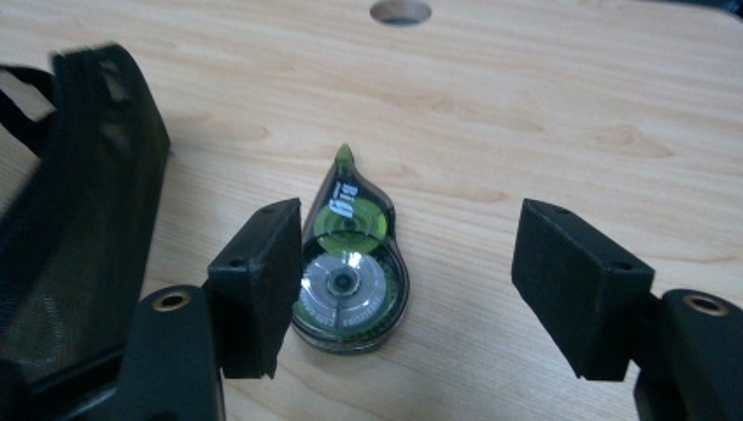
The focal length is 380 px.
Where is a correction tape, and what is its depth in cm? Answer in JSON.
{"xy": [349, 307], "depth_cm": 13.9}
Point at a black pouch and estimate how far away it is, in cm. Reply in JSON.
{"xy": [97, 81], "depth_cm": 15.6}
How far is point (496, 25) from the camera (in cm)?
29.1
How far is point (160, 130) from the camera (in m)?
0.201
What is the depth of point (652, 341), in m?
0.066
